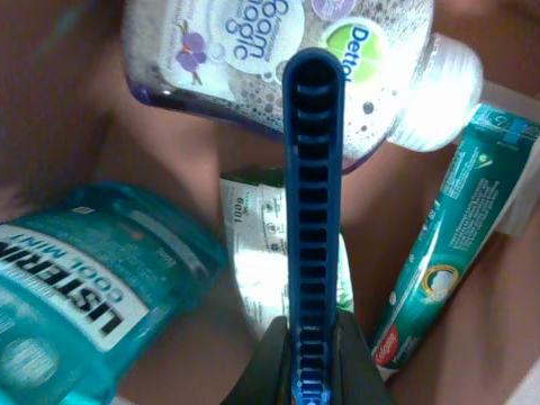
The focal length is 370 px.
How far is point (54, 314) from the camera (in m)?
0.098
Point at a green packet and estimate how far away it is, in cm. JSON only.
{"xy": [251, 187], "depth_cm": 14.4}
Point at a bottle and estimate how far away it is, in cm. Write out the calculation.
Position in the image: (208, 48)
Edges: (129, 85), (480, 85)
Size in the image = 480 - 129 = 351 px
Actual size: about 13.2 cm
Distance from the camera = focal length * actual size / size in the image = 370 * 13.2 / 351 = 13.9 cm
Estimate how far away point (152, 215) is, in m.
0.169
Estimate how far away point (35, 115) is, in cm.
14.0
